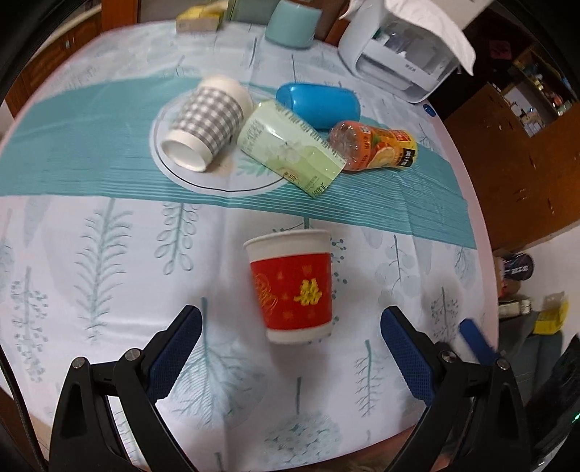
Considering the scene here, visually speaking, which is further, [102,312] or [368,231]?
[368,231]

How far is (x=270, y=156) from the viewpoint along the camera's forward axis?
20.0 cm

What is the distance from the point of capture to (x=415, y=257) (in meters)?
0.273

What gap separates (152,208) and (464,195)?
0.594 m

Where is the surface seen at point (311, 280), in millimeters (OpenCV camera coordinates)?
(16, 23, 149)

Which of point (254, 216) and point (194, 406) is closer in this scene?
point (194, 406)

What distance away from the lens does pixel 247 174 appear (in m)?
0.228

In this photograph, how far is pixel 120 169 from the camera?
0.595ft

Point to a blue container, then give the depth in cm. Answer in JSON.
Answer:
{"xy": [319, 103], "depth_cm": 23.2}

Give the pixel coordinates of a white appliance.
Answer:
(402, 58)

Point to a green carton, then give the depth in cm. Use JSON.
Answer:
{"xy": [290, 147], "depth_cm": 19.1}

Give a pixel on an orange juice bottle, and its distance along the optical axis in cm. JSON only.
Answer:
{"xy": [373, 145], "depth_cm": 22.7}

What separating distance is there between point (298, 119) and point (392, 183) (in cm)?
18.4

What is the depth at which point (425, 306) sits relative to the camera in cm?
25.6

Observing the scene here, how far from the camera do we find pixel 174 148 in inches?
6.91

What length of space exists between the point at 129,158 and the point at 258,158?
0.490 feet

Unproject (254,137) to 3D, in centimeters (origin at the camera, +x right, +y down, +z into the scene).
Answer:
(-3.2, -10.2, 19.0)

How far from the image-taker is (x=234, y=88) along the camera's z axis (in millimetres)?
174

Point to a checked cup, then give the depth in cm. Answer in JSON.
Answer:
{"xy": [209, 121], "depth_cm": 16.8}

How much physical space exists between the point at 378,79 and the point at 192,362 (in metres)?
0.643

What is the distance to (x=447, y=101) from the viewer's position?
1.392 m

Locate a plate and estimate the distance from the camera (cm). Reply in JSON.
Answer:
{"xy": [217, 183], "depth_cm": 21.3}

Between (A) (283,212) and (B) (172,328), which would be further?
(A) (283,212)
